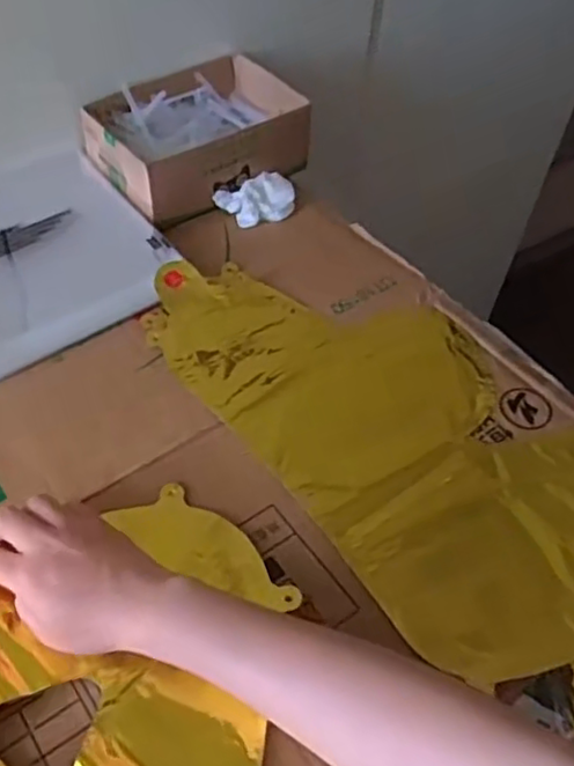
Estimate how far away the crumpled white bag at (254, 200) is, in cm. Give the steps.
Edge pixels: (217, 207), (290, 181)
True size ≈ 7.2 cm
Size in pixels = √((290 − 217)² + (207 − 181)²) = 77 px
Focal length ≈ 740 px
Depth = focal length × true size ÷ size in pixels = 740 × 7.2 ÷ 77 = 69.2 cm
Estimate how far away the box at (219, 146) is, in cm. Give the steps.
Edge pixels: (103, 176), (298, 91)
True size ≈ 20.1 cm
Size in pixels = √((298 − 103)² + (176 − 91)²) = 213 px
Depth = focal length × true size ÷ size in pixels = 740 × 20.1 ÷ 213 = 69.8 cm
